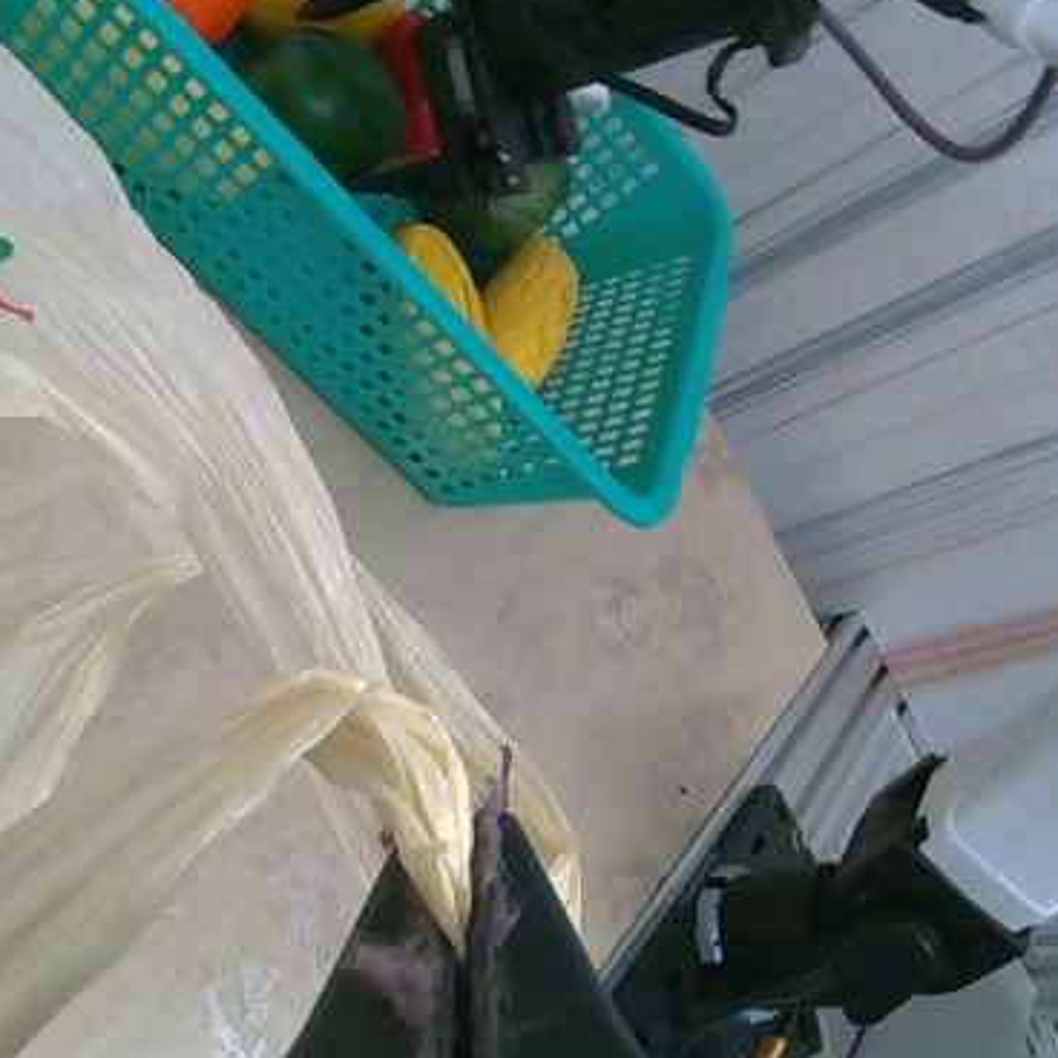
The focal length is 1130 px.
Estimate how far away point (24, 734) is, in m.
0.33
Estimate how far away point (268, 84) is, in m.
0.47
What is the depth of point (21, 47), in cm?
40.3
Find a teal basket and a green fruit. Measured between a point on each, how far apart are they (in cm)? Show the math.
Teal basket: pixel (294, 254), depth: about 42.4 cm
Green fruit: pixel (326, 84), depth: about 47.7 cm
Difference across the image: about 8.3 cm
Depth difference = 47.7 - 42.4 = 5.3 cm
Straight-line distance = sqrt(difference across the image^2 + depth difference^2) = sqrt(8.3^2 + 5.3^2) = 9.8 cm
